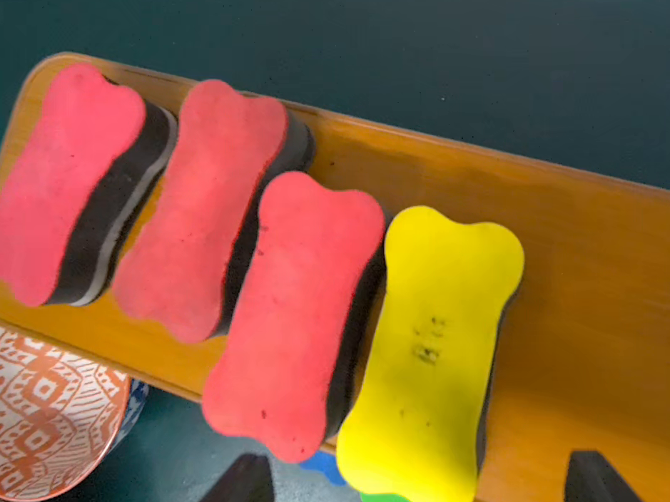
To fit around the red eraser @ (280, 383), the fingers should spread 3.6 cm.
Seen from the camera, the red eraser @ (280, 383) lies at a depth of 13.2 cm.
